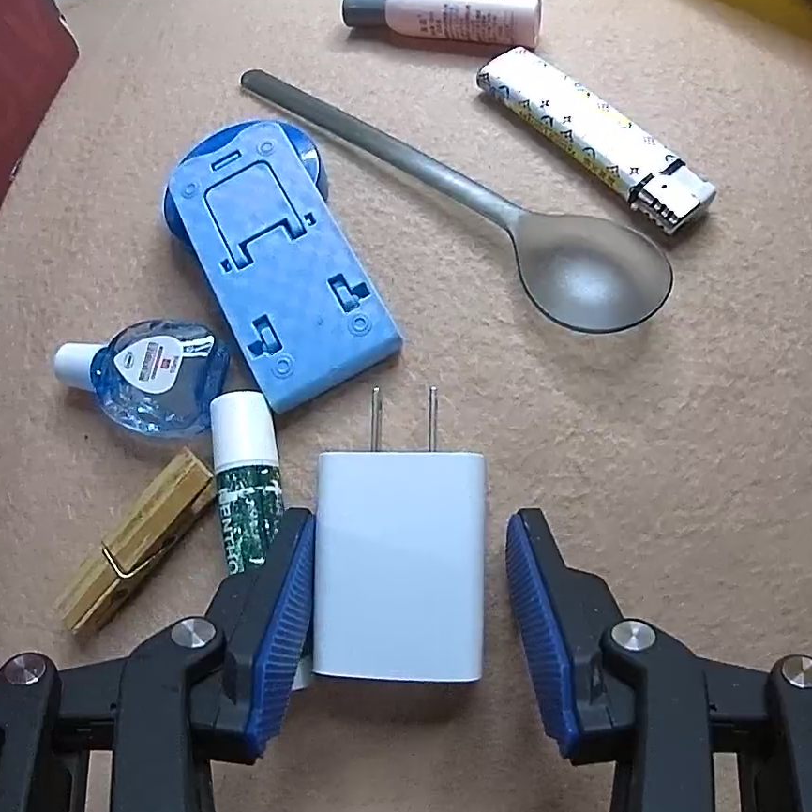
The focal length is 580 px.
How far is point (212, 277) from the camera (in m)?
0.142
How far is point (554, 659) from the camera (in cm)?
7.7
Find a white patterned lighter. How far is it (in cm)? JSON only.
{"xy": [597, 142], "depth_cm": 15.2}
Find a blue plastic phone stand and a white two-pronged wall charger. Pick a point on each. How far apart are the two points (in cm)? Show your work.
Blue plastic phone stand: pixel (278, 268), depth ≈ 14.2 cm
White two-pronged wall charger: pixel (400, 559), depth ≈ 10.8 cm
Gap in the image plane ≈ 7.0 cm
Depth gap = 14.2 − 10.8 = 3.4 cm
Total distance = √(gap in the image plane² + depth gap²) = √(7.0² + 3.4²) = 7.8 cm
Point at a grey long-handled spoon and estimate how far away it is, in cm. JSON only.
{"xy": [480, 201], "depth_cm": 15.0}
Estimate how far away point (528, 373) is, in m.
0.142
